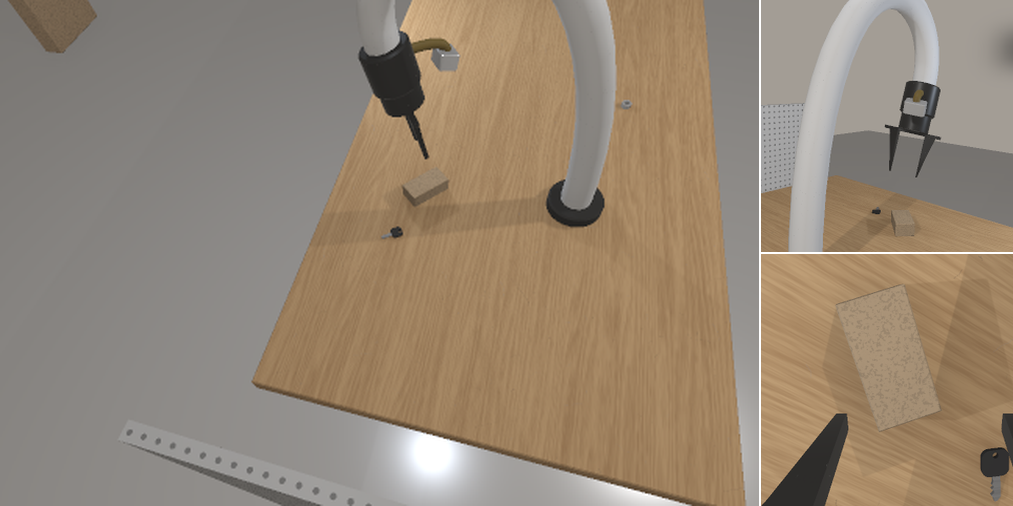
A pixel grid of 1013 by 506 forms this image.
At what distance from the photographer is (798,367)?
9.32 inches

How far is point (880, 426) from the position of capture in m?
0.221

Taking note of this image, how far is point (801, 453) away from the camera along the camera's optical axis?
248 millimetres

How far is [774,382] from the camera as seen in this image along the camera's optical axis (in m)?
0.237

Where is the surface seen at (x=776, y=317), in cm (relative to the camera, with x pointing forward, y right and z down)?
(23.0, -6.1, -3.5)

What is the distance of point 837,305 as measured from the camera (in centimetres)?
20.6

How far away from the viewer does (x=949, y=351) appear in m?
0.242

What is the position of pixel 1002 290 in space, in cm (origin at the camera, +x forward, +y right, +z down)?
(23.7, 6.9, -5.3)

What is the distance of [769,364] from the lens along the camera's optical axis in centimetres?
23.5

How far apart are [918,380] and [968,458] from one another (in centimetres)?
7.5

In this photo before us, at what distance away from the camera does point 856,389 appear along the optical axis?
0.242 meters

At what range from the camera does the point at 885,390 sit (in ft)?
0.712

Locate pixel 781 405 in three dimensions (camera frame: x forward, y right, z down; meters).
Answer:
(0.241, -0.062, 0.015)
